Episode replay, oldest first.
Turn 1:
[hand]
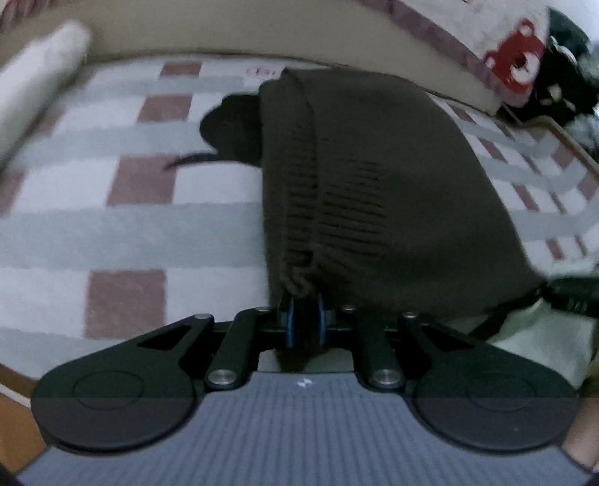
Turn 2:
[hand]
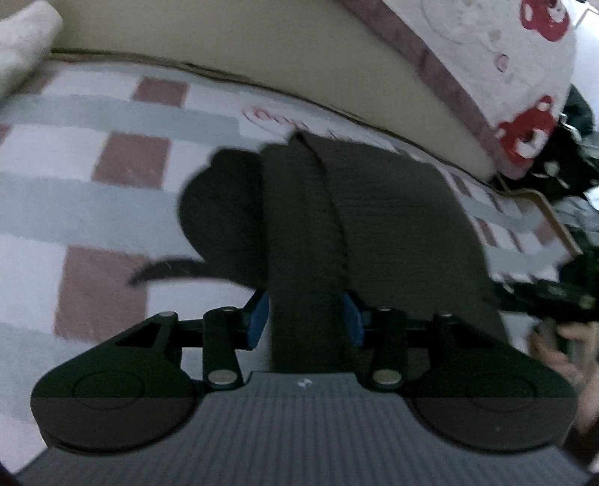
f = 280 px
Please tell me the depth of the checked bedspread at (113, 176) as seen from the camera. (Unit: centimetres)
18.6 centimeters
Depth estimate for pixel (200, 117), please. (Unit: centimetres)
27.5 centimeters
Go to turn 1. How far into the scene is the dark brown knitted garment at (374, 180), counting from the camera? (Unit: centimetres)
19.4 centimeters
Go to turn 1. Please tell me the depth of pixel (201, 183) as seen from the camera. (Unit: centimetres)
23.5 centimeters
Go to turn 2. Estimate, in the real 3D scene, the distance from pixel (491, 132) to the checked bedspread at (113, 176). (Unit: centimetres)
71.0 centimeters
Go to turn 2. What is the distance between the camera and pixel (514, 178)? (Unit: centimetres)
62.7 centimeters
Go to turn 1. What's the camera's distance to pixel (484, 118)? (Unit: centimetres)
59.8 centimeters
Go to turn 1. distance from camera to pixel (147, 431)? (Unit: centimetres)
3.9 centimeters
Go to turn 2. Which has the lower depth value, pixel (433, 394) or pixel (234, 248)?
Pixel (433, 394)
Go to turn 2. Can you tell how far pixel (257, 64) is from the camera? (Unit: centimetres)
35.5 centimeters
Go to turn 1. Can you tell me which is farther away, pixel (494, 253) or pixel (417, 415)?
Pixel (494, 253)
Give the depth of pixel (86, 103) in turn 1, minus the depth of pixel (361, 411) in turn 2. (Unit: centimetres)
21.9 centimeters
